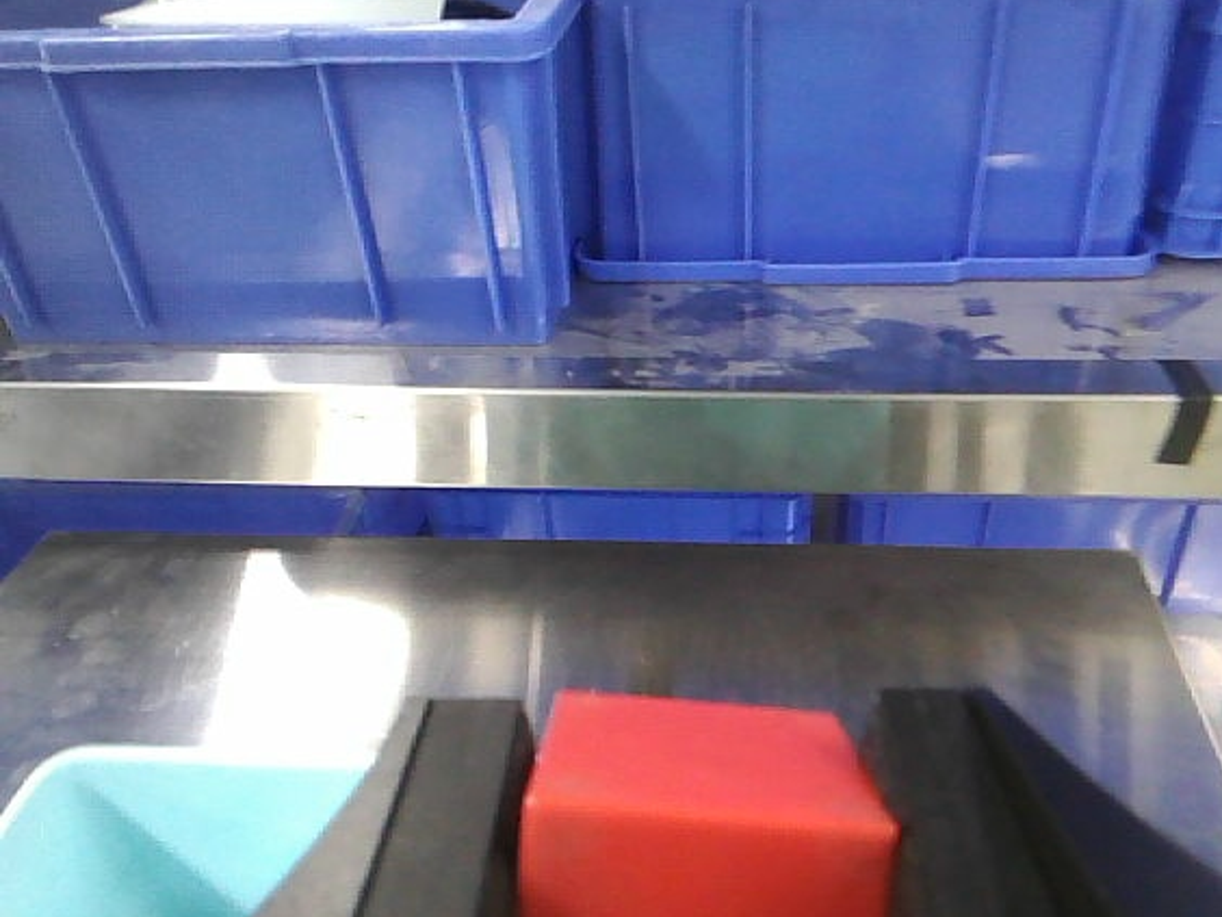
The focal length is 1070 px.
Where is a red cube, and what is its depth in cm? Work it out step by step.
Pixel: (709, 844)
Endpoints: (520, 860), (891, 864)
Size in pixels = sqrt((891 - 520)^2 + (864 - 860)^2) = 371 px
Real size: about 3.3 cm
Distance from the camera = focal length * real size / size in pixels = 1070 * 3.3 / 371 = 9.5 cm
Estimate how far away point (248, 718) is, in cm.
49.8
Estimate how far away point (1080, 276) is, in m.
0.66
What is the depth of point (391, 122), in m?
0.53
